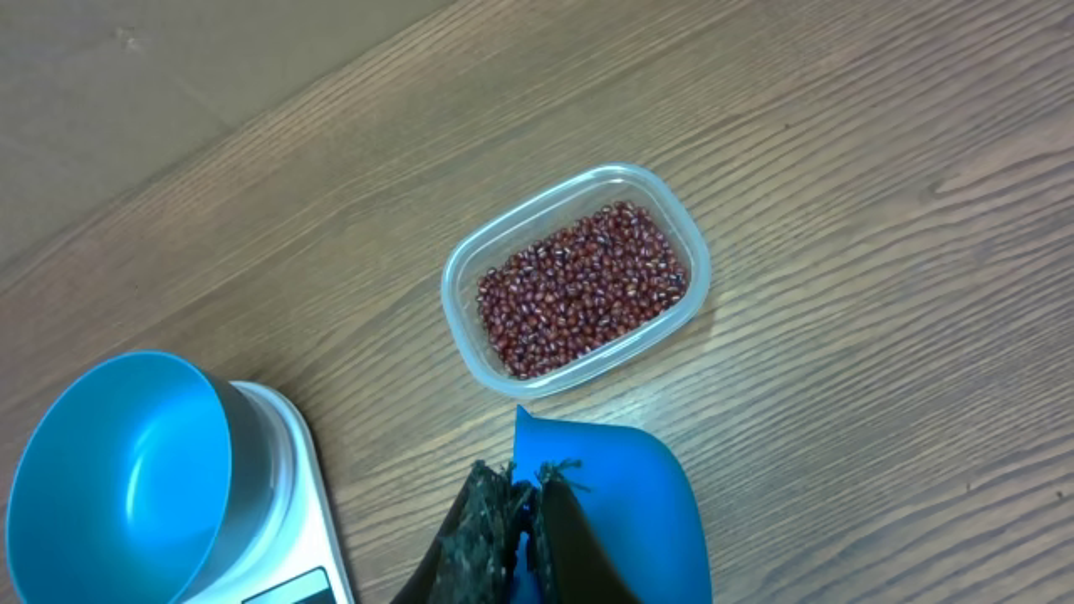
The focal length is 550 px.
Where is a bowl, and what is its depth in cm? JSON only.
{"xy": [609, 183], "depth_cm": 35.4}
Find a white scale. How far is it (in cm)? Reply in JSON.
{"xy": [289, 571], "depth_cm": 37.4}
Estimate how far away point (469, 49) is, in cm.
50.0
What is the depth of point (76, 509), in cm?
37.2
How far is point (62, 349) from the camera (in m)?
0.515
